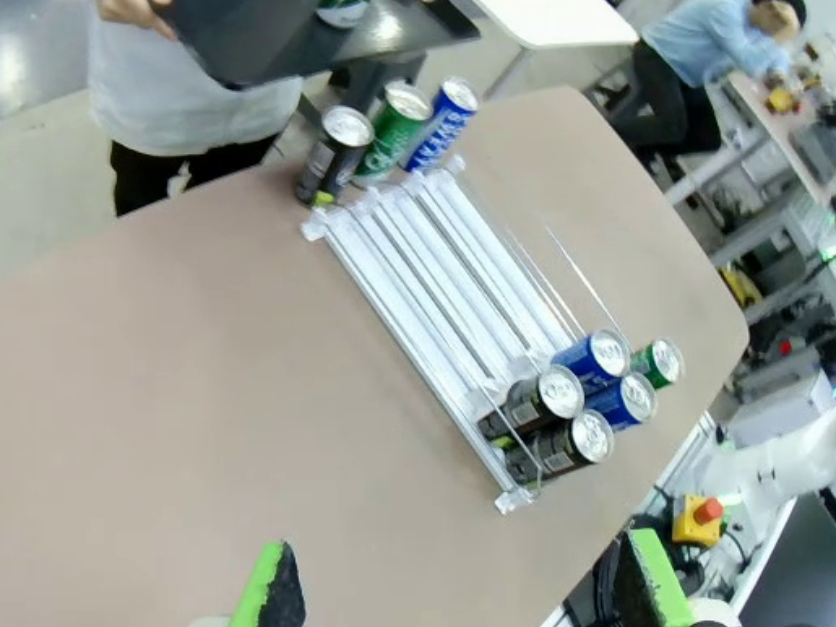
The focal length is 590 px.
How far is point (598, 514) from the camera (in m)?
0.67
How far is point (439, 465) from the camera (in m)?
0.60
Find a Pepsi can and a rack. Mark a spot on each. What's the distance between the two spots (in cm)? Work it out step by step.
Pepsi can: at (627, 403), depth ≈ 55.1 cm
Rack: at (456, 289), depth ≈ 67.6 cm
Offset across the image ≈ 20.4 cm
Depth offset = 67.6 - 55.1 = 12.5 cm
Straight-line distance = √(offset across the image² + depth offset²) = √(20.4² + 12.5²) = 23.9 cm
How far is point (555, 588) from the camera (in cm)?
60.9
